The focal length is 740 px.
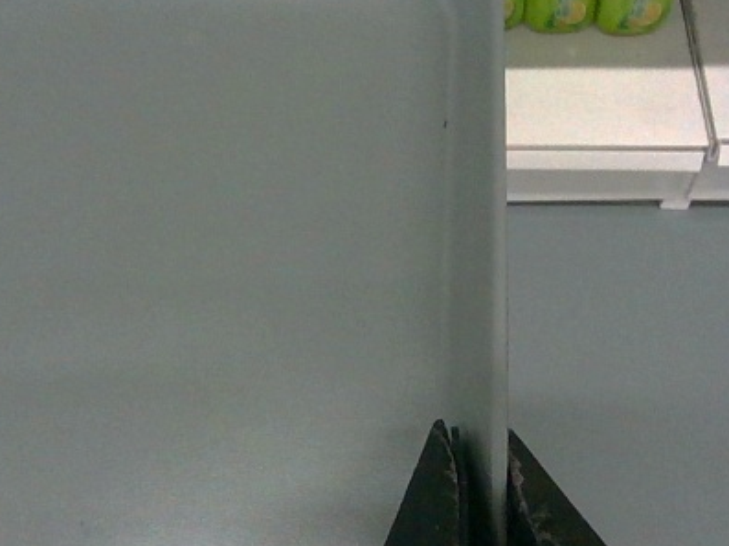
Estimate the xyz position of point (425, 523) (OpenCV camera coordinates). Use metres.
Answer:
(0.007, 0.027, 0.078)

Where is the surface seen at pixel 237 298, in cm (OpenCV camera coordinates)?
(-2.0, 0.4, 11.8)

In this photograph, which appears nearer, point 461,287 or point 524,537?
point 524,537

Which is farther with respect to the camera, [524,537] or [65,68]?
[65,68]

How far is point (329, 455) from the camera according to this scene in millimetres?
104

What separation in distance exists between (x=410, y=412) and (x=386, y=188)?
0.129ft

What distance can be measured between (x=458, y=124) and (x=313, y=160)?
2.6 cm

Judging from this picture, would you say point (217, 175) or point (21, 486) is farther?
point (217, 175)

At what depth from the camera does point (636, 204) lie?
3.505ft

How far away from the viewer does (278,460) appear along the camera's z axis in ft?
0.344

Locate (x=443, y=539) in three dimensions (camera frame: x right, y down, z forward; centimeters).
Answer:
(0.8, 2.7, 7.5)

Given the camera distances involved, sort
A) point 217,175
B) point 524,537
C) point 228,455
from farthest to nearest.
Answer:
point 217,175 → point 228,455 → point 524,537

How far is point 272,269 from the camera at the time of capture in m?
0.120

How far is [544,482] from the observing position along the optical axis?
8.4 cm

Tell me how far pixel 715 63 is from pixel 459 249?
1.021 m

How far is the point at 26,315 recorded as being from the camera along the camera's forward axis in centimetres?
12.1

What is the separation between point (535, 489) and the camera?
0.082 meters

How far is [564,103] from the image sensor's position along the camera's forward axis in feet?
3.228

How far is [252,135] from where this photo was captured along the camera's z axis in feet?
0.440

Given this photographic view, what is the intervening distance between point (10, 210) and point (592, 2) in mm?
1019

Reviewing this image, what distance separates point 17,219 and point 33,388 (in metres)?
0.033

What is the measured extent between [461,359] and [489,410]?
0.020 m

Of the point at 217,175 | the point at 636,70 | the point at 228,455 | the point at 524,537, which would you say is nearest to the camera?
the point at 524,537
